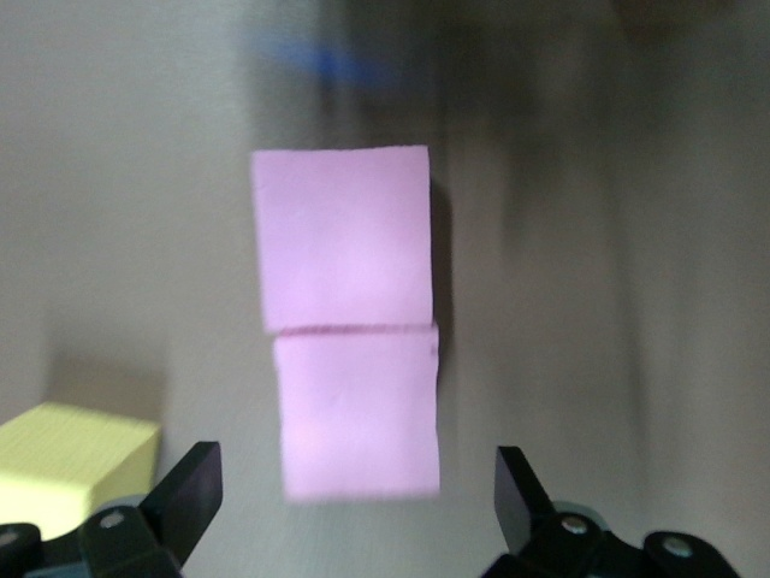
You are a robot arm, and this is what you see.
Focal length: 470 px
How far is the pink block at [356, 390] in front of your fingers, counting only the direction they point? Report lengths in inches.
Around 0.3 inches forward.
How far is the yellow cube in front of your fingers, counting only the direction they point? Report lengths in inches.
Around 1.0 inches forward.
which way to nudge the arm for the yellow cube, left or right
Left, as far as I can tell.
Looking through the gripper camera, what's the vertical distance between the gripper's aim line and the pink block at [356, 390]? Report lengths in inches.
1.1 inches up relative to the gripper axis.
